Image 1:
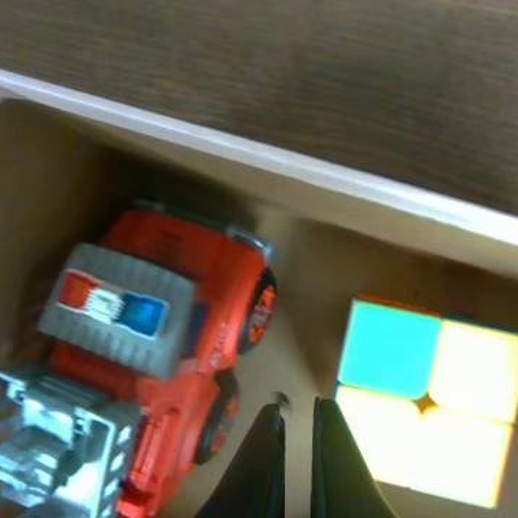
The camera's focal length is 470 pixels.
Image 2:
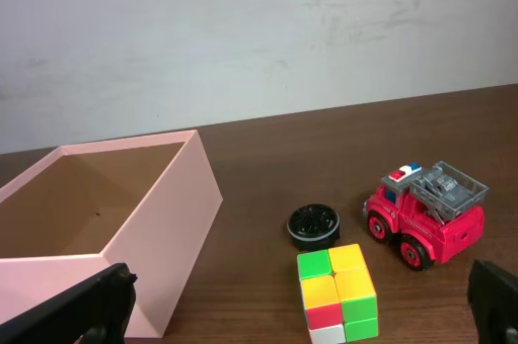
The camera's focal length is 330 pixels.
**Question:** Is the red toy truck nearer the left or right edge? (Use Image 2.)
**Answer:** right

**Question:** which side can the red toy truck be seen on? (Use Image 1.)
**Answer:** left

